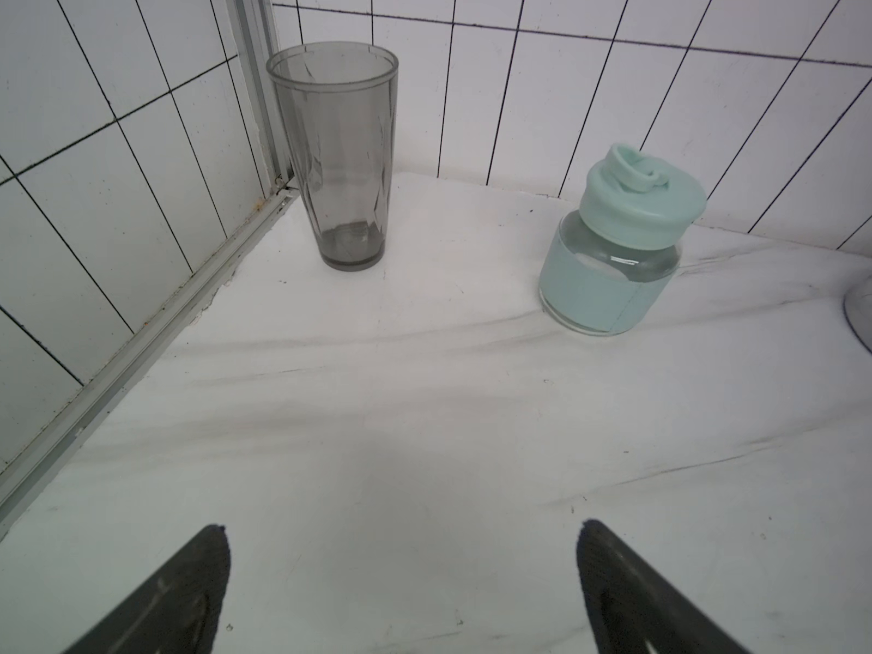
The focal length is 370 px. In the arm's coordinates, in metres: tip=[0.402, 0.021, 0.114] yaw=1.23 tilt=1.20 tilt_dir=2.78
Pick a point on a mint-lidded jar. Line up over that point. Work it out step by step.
Mint-lidded jar: pixel (617, 244)
Going straight down, the gripper lands at: (383, 597)
Offset right in the picture ≈ 0.139 m
Offset up in the picture ≈ 0.158 m
Picture right, in the arm's axes = (cos(yaw), sin(yaw)) = (cos(1.23), sin(1.23)) = (0.334, 0.942)
Picture up, in the arm's axes = (-sin(yaw), cos(yaw)) = (-0.942, 0.334)
Move = offset right * picture right + offset up * picture up = 0.139 * (0.334, 0.942) + 0.158 * (-0.942, 0.334) = (-0.102, 0.184) m
New position = tip + move = (0.402, 0.021) + (-0.102, 0.184) = (0.300, 0.205) m
Length of the move = sqrt((-0.102)^2 + 0.184^2) = 0.210 m
Lined up already (within 0.02 m)? 0.210 >= 0.02, so no
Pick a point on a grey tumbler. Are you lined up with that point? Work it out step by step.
Grey tumbler: pixel (339, 158)
Going straight down, the gripper lands at: (383, 597)
Offset right in the picture ≈ -0.033 m
Offset up in the picture ≈ 0.216 m
Picture right, in the arm's axes = (cos(yaw), sin(yaw)) = (cos(1.23), sin(1.23)) = (0.334, 0.942)
Picture up, in the arm's axes = (-sin(yaw), cos(yaw)) = (-0.942, 0.334)
Move = offset right * picture right + offset up * picture up = -0.033 * (0.334, 0.942) + 0.216 * (-0.942, 0.334) = (-0.214, 0.041) m
New position = tip + move = (0.402, 0.021) + (-0.214, 0.041) = (0.188, 0.062) m
Length of the move = sqrt((-0.214)^2 + 0.041^2) = 0.218 m
Lined up (within 0.02 m)? 0.218 >= 0.02, so no
